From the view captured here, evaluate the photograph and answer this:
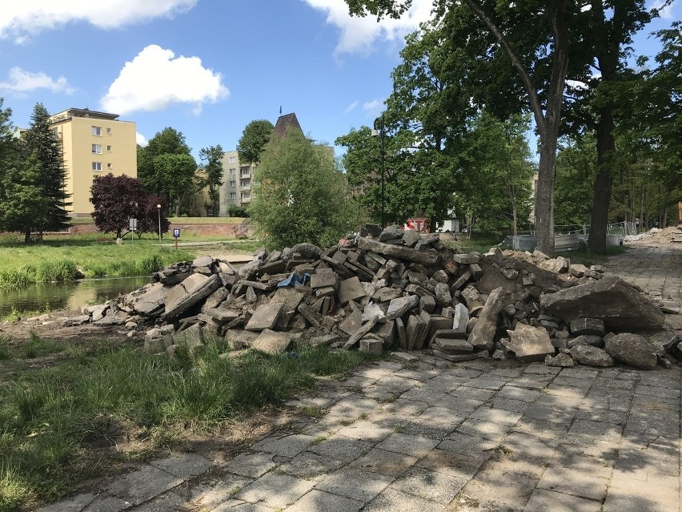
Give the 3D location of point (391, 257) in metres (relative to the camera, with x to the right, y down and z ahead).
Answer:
(0.88, 0.03, 8.42)

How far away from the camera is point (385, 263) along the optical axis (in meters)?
8.35

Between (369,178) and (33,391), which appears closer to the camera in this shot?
(33,391)

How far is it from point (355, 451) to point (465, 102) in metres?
18.9

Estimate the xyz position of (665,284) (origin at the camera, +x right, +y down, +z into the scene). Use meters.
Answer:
(8.82, 0.78, 13.01)

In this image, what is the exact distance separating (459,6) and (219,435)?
1784 cm

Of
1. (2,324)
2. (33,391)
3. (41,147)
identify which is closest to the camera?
(33,391)

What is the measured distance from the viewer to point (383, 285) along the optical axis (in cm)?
796

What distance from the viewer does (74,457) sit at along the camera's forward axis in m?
3.31

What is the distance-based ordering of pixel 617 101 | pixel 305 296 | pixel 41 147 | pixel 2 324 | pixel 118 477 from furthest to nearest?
pixel 41 147 > pixel 617 101 > pixel 2 324 > pixel 305 296 > pixel 118 477

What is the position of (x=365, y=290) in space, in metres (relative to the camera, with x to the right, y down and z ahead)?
(0.41, 0.58, 8.09)

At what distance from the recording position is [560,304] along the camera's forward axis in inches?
265

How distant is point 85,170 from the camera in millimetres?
62500

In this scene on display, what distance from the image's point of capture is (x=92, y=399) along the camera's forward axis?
4262 mm

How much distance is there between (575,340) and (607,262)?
1411cm

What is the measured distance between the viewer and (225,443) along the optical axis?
373 cm

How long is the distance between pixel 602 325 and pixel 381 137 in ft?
85.8

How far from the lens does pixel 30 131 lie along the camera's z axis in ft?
152

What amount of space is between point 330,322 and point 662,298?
7912 millimetres

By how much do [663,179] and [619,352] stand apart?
59.4 ft

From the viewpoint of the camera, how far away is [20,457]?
312 cm

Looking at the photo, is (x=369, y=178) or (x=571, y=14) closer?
(x=571, y=14)

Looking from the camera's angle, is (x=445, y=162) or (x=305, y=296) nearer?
(x=305, y=296)
